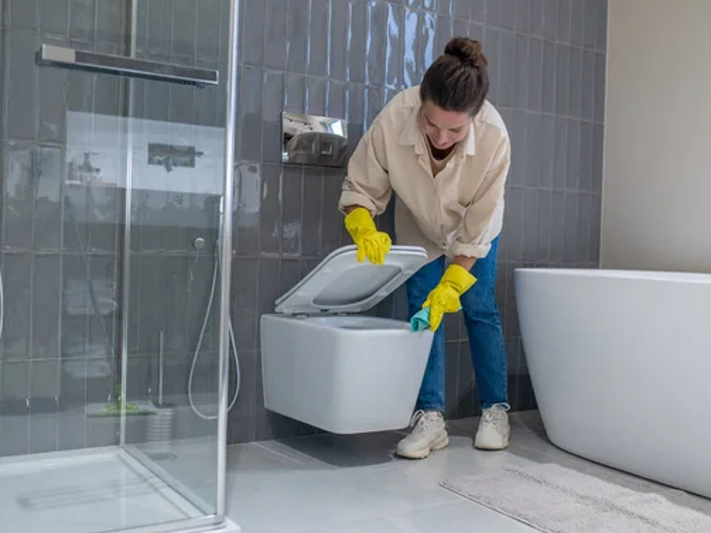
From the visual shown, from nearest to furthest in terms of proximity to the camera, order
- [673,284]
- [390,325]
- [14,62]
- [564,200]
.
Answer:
[14,62] < [673,284] < [390,325] < [564,200]

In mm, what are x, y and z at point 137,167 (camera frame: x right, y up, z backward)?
(-536, 244, -2155)

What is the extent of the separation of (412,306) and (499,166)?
2.02 ft

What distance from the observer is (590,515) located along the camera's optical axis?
2345mm

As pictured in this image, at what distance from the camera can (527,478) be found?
8.84 ft

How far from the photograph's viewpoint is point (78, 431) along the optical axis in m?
2.18

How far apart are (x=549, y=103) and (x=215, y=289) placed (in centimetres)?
218

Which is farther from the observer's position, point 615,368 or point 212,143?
point 615,368

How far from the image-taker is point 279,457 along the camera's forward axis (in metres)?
2.91

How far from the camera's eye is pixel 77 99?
2092 mm

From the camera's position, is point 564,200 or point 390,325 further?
point 564,200

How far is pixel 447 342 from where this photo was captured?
355cm

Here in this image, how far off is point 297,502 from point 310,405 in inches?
16.8

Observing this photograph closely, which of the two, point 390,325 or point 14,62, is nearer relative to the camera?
point 14,62

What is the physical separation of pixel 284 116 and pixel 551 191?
4.53ft

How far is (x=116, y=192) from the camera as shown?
7.09ft

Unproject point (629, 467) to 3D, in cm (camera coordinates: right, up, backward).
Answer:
(88, -64, -278)

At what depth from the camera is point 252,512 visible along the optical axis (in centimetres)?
235

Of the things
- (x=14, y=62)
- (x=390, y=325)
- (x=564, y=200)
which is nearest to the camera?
(x=14, y=62)

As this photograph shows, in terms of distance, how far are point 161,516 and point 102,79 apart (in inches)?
41.8

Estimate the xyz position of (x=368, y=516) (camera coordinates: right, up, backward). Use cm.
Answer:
(3, -67, -233)

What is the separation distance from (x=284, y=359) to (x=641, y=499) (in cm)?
119

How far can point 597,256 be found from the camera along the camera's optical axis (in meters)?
4.04
